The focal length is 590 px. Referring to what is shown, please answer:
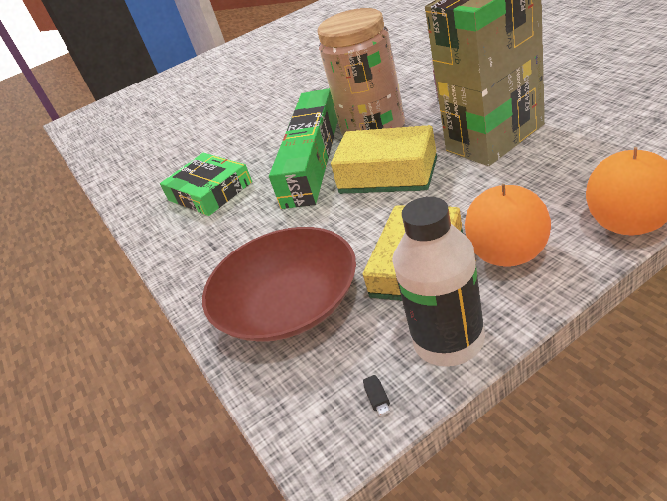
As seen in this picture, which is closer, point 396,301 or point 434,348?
point 434,348

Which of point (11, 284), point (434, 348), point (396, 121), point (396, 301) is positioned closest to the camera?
point (434, 348)

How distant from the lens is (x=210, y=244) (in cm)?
62.8

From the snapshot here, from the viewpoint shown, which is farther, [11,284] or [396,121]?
[11,284]

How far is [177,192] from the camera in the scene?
2.255ft

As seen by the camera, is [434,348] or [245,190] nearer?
[434,348]

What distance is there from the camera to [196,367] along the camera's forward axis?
161.6 cm

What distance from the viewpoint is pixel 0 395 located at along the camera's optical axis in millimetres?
1729

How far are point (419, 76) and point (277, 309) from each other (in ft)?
1.481

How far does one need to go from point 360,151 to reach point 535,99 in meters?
0.192

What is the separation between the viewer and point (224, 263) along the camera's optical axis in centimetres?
54.3

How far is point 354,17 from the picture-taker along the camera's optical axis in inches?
25.62

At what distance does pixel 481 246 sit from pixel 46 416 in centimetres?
152.8

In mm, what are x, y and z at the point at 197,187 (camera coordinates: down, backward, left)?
(-72, -674, 155)

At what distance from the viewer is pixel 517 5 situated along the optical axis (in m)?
0.542

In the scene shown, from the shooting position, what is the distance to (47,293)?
206.7cm

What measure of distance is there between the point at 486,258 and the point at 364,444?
179mm

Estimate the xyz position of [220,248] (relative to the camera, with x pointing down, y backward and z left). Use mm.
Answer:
(-3, -618, 117)

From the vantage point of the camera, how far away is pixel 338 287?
51.0cm

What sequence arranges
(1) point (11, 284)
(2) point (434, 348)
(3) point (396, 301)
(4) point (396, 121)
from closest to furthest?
(2) point (434, 348) → (3) point (396, 301) → (4) point (396, 121) → (1) point (11, 284)

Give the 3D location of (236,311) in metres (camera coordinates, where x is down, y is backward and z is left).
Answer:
(0.054, -0.522, 0.085)

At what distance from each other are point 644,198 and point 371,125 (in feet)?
1.071

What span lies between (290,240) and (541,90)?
0.310 m
